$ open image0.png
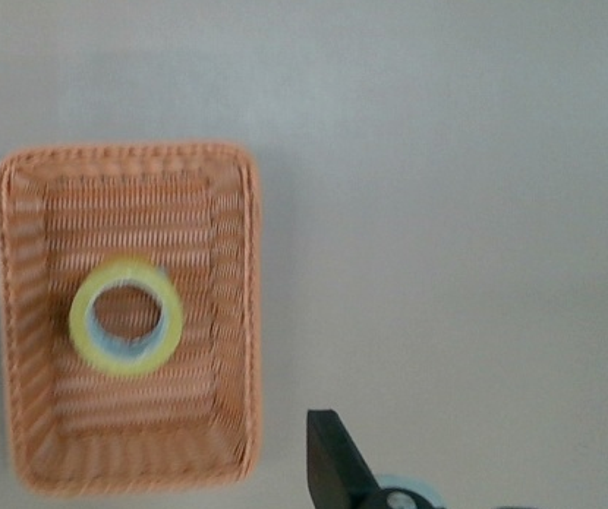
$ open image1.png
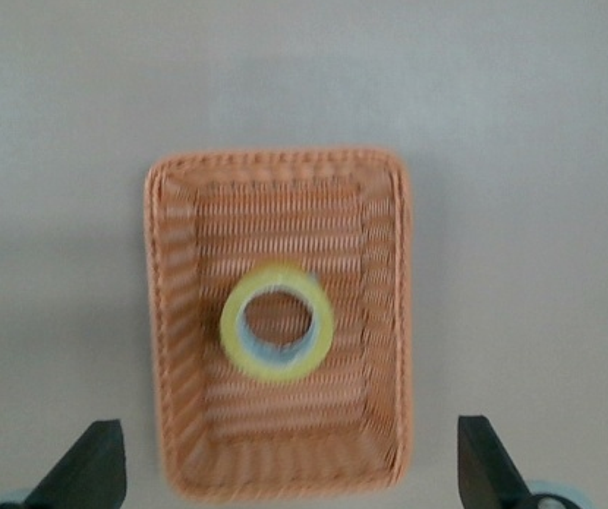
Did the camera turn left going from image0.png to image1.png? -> Yes.
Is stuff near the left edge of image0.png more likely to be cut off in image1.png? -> No.
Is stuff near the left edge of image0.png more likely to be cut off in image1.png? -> No.
